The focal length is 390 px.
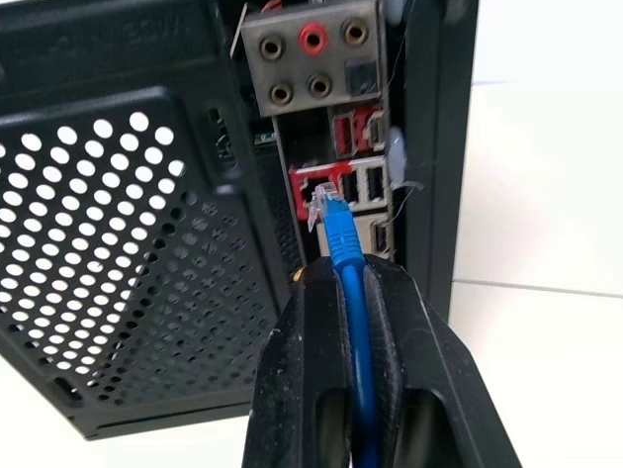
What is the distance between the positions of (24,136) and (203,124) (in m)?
0.050

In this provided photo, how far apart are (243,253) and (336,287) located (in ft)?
0.251

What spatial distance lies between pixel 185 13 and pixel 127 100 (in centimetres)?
2.8

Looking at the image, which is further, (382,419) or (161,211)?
(161,211)

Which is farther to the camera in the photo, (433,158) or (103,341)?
(103,341)

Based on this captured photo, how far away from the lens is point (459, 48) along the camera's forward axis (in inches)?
4.16

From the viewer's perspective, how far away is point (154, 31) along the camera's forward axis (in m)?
0.097

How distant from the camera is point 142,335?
164mm

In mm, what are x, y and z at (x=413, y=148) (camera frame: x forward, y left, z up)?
(122, -32, 27)

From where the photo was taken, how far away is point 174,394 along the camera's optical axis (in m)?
0.189

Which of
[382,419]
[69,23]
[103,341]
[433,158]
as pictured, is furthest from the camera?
[103,341]

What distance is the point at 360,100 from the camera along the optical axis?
0.365ft

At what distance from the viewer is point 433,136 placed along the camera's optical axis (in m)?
0.120

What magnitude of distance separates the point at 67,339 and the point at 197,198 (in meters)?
0.091

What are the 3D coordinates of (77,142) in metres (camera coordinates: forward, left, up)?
(0.111, 0.068, 0.026)

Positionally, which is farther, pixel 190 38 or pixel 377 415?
pixel 190 38

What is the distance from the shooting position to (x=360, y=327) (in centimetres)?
7.2

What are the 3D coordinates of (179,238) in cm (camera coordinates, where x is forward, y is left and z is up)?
(13.6, 4.6, -0.2)

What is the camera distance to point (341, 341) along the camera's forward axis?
0.205ft

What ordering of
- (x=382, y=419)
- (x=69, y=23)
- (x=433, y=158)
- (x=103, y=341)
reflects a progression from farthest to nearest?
(x=103, y=341)
(x=433, y=158)
(x=69, y=23)
(x=382, y=419)

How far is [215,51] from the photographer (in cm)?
10.2

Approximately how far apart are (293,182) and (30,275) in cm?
10.2
